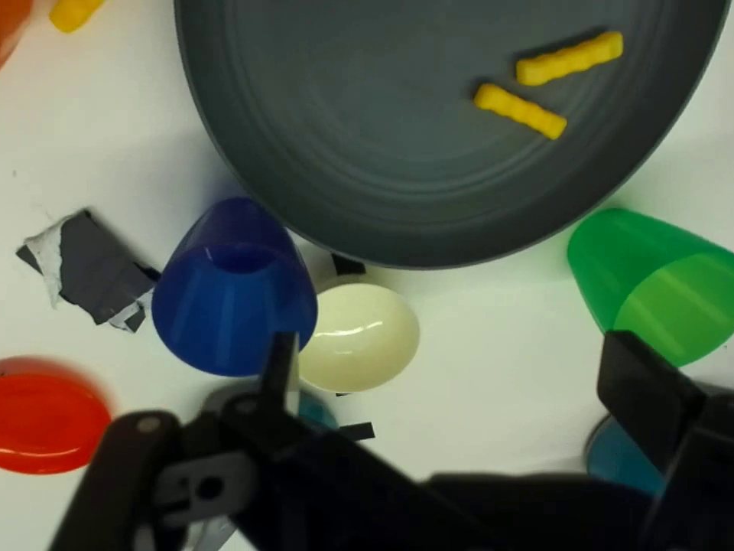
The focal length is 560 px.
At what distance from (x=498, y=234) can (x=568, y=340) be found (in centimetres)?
13.1

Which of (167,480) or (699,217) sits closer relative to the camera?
(167,480)

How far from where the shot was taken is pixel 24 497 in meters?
0.412

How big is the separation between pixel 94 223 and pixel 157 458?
0.246m

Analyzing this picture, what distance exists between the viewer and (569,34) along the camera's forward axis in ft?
0.962

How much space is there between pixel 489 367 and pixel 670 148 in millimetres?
184

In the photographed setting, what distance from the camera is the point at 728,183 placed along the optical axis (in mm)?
362

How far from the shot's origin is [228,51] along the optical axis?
26.2 centimetres

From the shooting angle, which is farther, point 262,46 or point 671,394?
point 262,46

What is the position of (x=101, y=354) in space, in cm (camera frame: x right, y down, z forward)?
(-17.2, 5.1, 35.5)

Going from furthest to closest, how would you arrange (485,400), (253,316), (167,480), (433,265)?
(485,400) > (433,265) > (253,316) > (167,480)

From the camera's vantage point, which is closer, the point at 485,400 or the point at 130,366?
the point at 130,366

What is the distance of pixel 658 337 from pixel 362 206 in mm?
190

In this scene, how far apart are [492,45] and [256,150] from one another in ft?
0.432

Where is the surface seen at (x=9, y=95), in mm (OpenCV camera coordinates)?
(-176, -89, 268)

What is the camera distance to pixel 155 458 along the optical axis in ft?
0.315

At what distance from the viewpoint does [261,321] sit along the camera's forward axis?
289mm

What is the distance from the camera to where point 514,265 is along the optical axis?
370 mm

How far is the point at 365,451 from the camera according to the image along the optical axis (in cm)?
9.4

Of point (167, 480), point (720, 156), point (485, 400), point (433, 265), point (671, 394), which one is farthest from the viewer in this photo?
point (485, 400)

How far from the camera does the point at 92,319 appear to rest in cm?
34.0

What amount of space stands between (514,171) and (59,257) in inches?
10.43

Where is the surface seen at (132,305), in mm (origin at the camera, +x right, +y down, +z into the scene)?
(-141, 18, 331)
